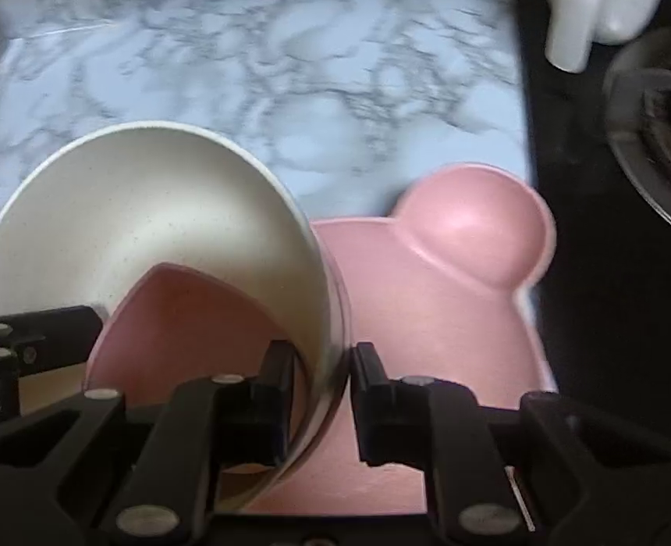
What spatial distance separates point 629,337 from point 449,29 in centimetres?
26.2

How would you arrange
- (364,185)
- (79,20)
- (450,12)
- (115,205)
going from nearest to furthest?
(115,205), (364,185), (450,12), (79,20)

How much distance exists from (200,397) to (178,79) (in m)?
0.382

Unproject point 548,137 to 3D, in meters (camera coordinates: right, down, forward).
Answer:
(0.137, -0.084, 0.347)

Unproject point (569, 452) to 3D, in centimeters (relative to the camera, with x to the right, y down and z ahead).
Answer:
(3.2, 2.5, 7.3)

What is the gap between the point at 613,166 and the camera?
32.7 centimetres

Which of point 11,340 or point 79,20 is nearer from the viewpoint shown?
point 11,340

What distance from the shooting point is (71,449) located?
0.071m

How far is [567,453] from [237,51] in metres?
0.419

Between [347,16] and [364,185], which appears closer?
[364,185]

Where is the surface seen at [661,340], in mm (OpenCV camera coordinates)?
(174, 40, 275)

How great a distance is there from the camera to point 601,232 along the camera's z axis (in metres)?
0.310

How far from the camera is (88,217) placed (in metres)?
0.164

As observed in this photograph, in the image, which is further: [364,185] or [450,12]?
[450,12]

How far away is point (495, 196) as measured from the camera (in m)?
0.272

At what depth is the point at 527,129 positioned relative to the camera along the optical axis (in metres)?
0.358

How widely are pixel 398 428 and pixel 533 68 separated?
0.344 meters

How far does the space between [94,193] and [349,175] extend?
217mm

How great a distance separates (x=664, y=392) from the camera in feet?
0.864

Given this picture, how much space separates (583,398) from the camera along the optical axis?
0.887 feet

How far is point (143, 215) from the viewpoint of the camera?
0.170 metres

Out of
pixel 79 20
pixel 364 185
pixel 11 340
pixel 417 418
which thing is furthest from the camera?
pixel 79 20

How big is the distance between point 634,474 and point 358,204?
29.3 centimetres
